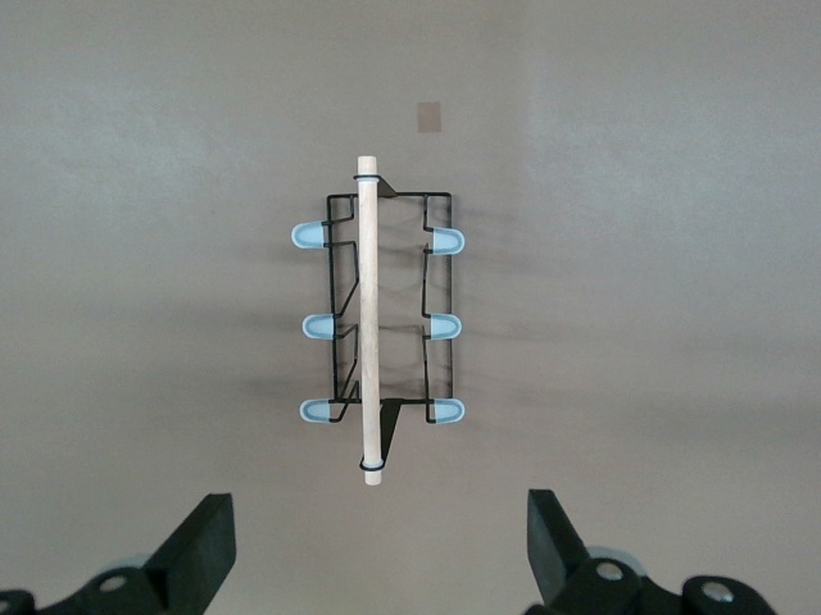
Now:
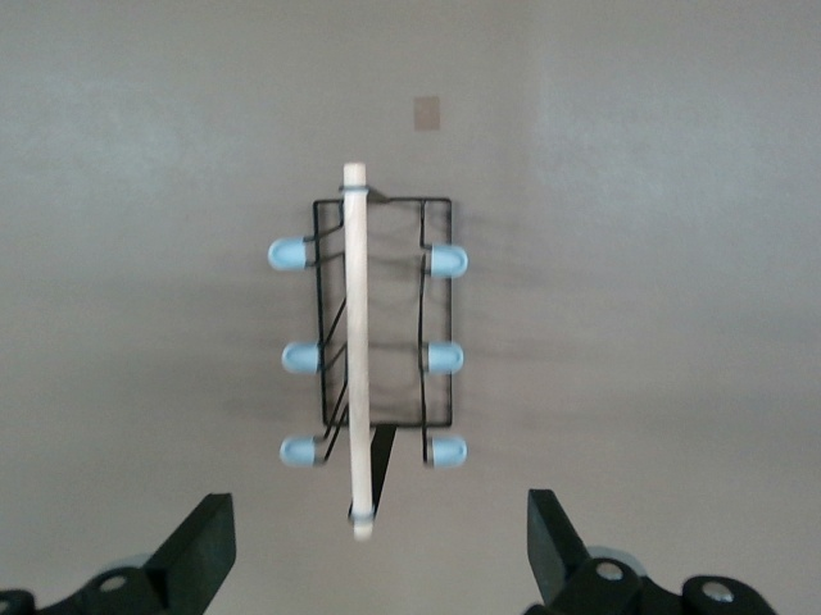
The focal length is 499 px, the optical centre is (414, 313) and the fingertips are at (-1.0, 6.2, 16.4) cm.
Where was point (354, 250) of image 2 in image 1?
[367, 228]
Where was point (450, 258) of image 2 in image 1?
[450, 238]
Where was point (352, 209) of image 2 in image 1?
[365, 193]
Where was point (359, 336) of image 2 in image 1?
[371, 304]
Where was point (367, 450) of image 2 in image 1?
[377, 406]
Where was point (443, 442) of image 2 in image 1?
[444, 403]
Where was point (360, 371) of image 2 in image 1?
[371, 335]
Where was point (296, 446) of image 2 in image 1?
[314, 407]
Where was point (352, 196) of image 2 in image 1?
[365, 183]
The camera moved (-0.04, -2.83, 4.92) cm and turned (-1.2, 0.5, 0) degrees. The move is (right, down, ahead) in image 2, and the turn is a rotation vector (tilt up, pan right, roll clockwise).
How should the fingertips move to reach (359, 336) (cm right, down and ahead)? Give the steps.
Match in image 1: (371, 304)
Lens distortion: small
Without the rotation = (371, 304) rotated by (1.2, -0.5, 0) degrees = (367, 294)
Parallax in y = 294 − 336 = -42 px
Pixels from centre = 294 − 313 = -19 px
Depth = (focal length × move down − pixels from centre × move ahead) ÷ parallax = (499 × (-2.83) − (-19) × 4.92) ÷ (-42) = (-1412.17 − (-93.48)) ÷ (-42) = -1318.69 ÷ (-42) = 31.4 cm
Right of the camera = (x − centre x) × depth ÷ focal length = (359 − 414) × 31.4 ÷ 499 = -3.5 cm
Down from the camera = (y − centre y) × depth ÷ focal length = (336 − 313) × 31.4 ÷ 499 = 1.4 cm
From the fingertips = (right, down, depth) − fingertips = (-3.5, 1.4, 31.4) − (-1.0, 6.2, 16.4) = (-2.5, -4.8, 15.0) cm
Is that point where the fingertips would close? no
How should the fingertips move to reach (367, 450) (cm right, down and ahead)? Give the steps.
Match in image 1: (377, 406)
Lens distortion: small
Without the rotation = (377, 406) rotated by (1.2, -0.5, 0) degrees = (373, 395)
Parallax in y = 395 − 450 = -55 px
Pixels from centre = 395 − 313 = 82 px
Depth = (focal length × move down − pixels from centre × move ahead) ÷ parallax = (499 × (-2.83) − 82 × 4.92) ÷ (-55) = (-1412.17 − 403.44) ÷ (-55) = -1815.61 ÷ (-55) = 33.0 cm
Right of the camera = (x − centre x) × depth ÷ focal length = (367 − 414) × 33.0 ÷ 499 = -3.1 cm
Down from the camera = (y − centre y) × depth ÷ focal length = (450 − 313) × 33.0 ÷ 499 = 9.1 cm
From the fingertips = (right, down, depth) − fingertips = (-3.1, 9.1, 33.0) − (-1.0, 6.2, 16.4) = (-2.1, 2.9, 16.6) cm
Is that point where the fingertips would close? no
